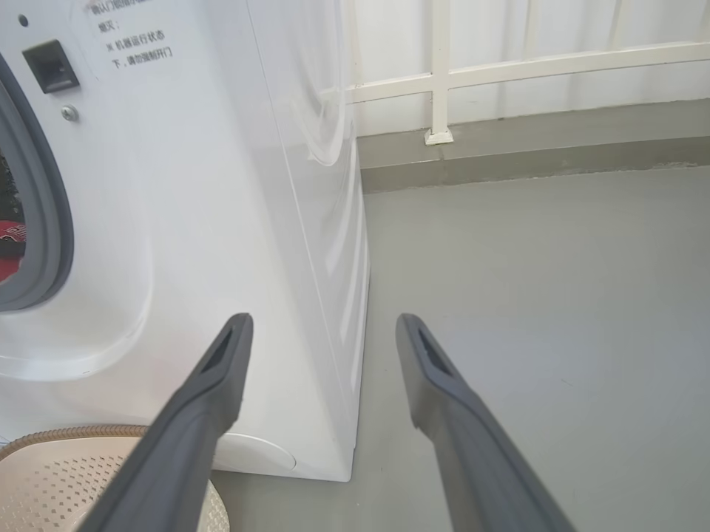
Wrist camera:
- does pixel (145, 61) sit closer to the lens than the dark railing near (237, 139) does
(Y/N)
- The camera can't see the dark railing from here.
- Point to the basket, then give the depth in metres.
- (62, 436), 0.348 meters
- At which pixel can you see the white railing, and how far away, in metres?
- (439, 73), 0.864 meters
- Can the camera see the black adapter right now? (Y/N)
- N
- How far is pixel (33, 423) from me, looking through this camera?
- 0.381 meters
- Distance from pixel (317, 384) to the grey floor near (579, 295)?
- 0.520 meters
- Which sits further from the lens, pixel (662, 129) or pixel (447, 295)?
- pixel (662, 129)
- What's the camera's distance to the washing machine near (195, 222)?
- 0.191 meters
